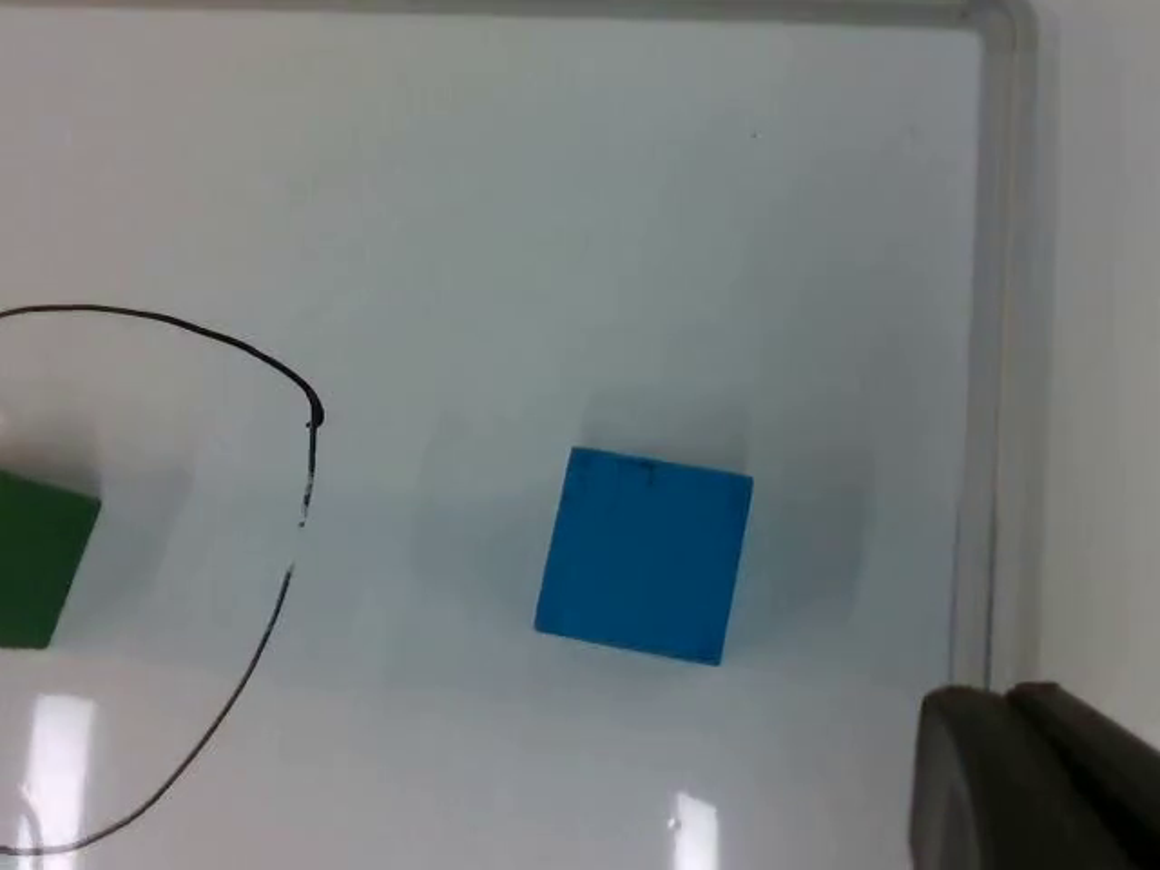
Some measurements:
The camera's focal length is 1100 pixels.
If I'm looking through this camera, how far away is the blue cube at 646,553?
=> 28.4 centimetres
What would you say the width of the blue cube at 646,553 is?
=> 4.9 centimetres
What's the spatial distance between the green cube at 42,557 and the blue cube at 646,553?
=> 19.0 centimetres
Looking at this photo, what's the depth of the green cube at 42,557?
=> 34.2 centimetres
